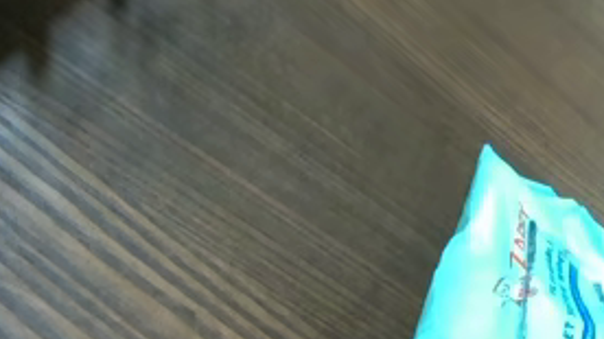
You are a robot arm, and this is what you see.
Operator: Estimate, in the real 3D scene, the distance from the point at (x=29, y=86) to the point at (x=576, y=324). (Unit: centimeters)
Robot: Approximately 17.7 cm
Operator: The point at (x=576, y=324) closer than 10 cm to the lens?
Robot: No
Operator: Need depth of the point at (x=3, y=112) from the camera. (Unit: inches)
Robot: Approximately 8.4 in
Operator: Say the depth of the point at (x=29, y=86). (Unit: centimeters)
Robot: Approximately 22.1 cm
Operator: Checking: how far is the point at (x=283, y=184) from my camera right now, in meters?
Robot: Approximately 0.238 m
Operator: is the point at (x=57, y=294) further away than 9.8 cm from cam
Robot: Yes
